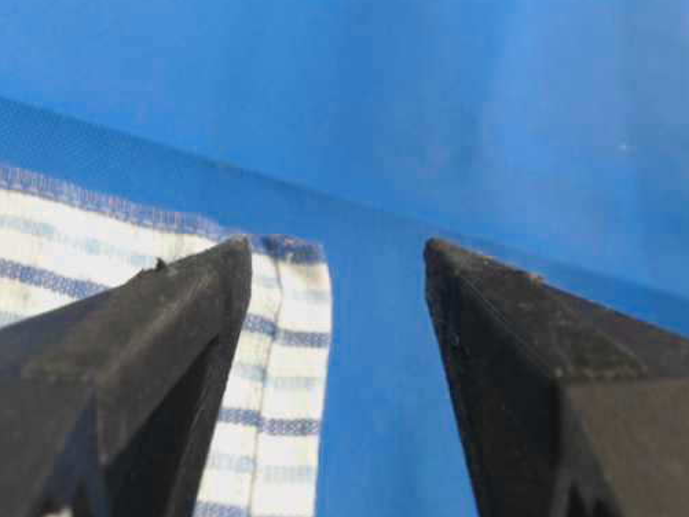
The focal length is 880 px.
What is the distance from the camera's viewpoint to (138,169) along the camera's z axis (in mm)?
275

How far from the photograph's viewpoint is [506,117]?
35.3 centimetres

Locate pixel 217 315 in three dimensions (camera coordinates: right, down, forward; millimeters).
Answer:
(-21, 9, 142)

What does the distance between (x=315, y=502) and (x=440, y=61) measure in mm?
183

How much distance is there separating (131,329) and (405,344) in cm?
19.0

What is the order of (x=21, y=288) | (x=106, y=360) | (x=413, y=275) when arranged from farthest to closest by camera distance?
1. (x=413, y=275)
2. (x=21, y=288)
3. (x=106, y=360)

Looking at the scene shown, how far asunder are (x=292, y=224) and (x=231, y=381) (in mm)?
64

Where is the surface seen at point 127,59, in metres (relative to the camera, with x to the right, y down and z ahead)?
(-0.073, -0.067, 0.292)

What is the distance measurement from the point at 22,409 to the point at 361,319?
0.664 ft

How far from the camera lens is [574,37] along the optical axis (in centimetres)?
38.9

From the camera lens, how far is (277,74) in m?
0.31

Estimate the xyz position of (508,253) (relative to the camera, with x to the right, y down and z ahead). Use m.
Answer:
(0.061, -0.002, 0.325)

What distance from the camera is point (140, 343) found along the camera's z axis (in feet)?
0.35

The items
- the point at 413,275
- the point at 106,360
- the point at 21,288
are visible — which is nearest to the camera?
the point at 106,360

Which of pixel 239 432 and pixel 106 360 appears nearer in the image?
pixel 106 360

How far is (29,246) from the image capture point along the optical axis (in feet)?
0.81

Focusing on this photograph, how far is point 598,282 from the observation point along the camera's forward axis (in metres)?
0.34

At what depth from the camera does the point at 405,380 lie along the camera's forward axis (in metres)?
0.29

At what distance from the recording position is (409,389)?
286 mm

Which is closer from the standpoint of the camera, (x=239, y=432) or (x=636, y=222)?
(x=239, y=432)

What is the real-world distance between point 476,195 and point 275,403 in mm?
125

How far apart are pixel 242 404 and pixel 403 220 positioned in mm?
99

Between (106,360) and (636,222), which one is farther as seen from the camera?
(636,222)
